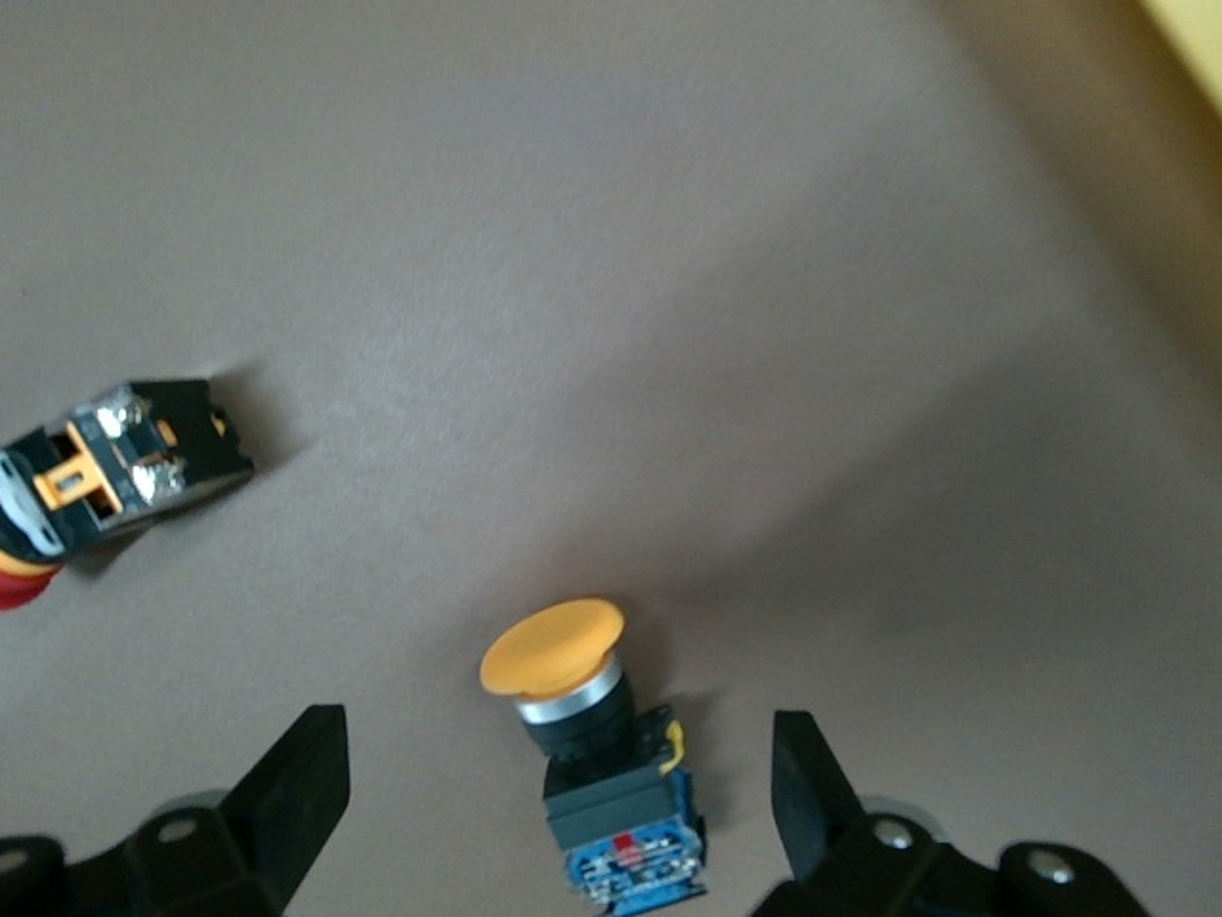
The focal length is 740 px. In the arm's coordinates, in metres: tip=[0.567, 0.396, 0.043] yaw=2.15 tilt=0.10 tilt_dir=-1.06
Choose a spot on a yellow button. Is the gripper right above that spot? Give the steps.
Yellow button: at (575, 717)
Where the gripper would land: (577, 698)
Gap right in the picture ≈ -0.001 m
Gap up in the picture ≈ -0.005 m
Picture right, in the arm's axes = (cos(yaw), sin(yaw)) = (cos(2.15), sin(2.15)) = (-0.547, 0.837)
Picture up, in the arm's axes = (-sin(yaw), cos(yaw)) = (-0.837, -0.547)
Move = gap right × picture right + gap up × picture up = -0.001 × (-0.547, 0.837) + (-0.005) × (-0.837, -0.547) = (0.005, 0.002) m
Target = tip + move = (0.567, 0.396) + (0.005, 0.002) = (0.572, 0.398) m
Length of the move = √(0.005² + 0.002²) = 0.005 m
Lined up (within 0.02 m)? 0.005 < 0.02, so yes
